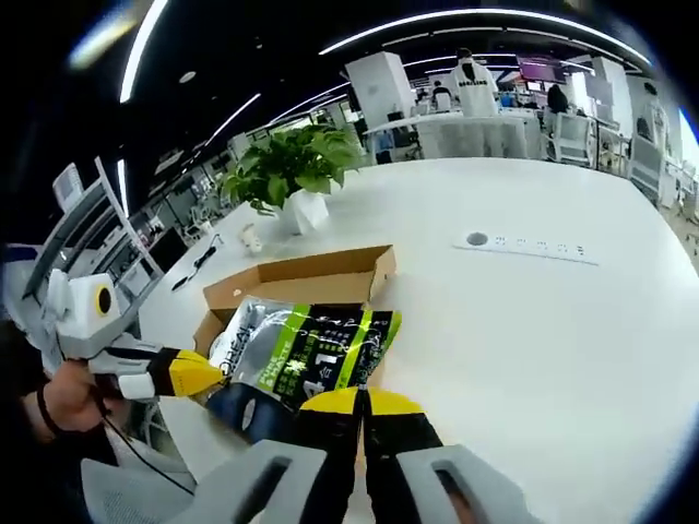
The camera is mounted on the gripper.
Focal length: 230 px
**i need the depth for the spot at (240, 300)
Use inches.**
Roughly 15.2 inches.

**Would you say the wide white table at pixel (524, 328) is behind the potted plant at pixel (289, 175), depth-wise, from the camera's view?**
No.

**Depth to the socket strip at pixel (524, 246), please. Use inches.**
Roughly 12.9 inches.

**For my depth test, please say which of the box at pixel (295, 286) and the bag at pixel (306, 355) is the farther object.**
The box.

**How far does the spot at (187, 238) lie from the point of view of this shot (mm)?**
Roughly 3908 millimetres.

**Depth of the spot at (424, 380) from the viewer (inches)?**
Roughly 9.4 inches.

